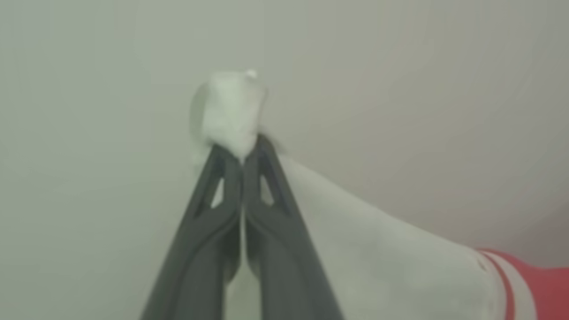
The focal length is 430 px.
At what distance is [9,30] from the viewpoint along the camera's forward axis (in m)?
0.253

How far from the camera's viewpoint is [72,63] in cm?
27.4

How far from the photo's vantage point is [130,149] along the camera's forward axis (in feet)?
1.037

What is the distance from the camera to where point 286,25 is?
311 mm

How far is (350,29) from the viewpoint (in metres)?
0.330

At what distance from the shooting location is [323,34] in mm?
324

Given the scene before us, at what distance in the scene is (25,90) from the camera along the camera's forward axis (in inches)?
10.70
